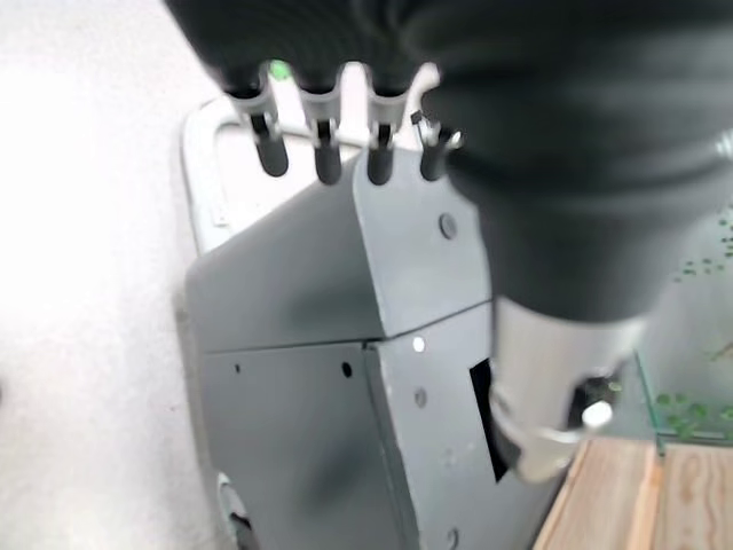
From the lens, the surface at (73, 256) is about 44.9 cm away.
From where the picture was taken, the surface at (198, 452) is about 49.1 cm away.
The picture puts the surface at (324, 352) at a depth of 25.3 cm.
The surface at (221, 297) appears at a camera distance of 38.0 cm.
The surface at (220, 324) sits 38.6 cm from the camera.
The distance separating the surface at (324, 352) and the surface at (221, 297) is roughly 18.3 cm.
The range from the camera to the surface at (633, 151) is 5.2 cm.
